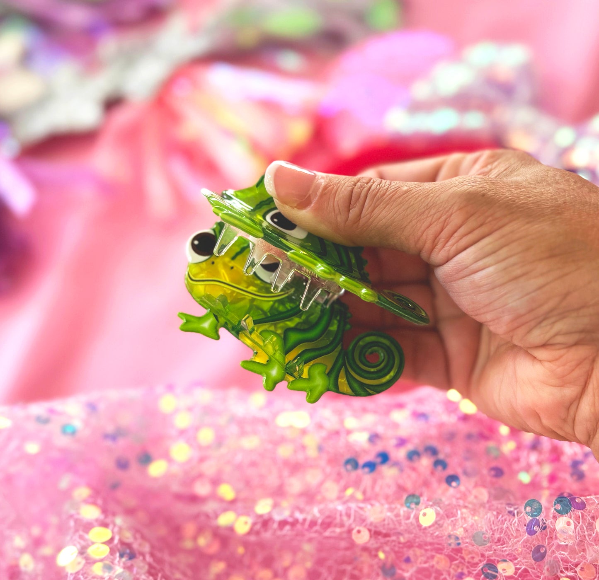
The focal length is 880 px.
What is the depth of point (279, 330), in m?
0.29
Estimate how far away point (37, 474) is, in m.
0.31
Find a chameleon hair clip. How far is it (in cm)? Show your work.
Position in the image: (289, 299)
Edges: (202, 192), (393, 383)
Span in the image = √((393 − 202)² + (383 − 192)²) = 270 px
True span ≈ 8.8 cm
Depth = focal length × true span ÷ span in the image = 880 × 8.8 ÷ 270 = 28.7 cm
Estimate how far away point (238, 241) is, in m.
0.29
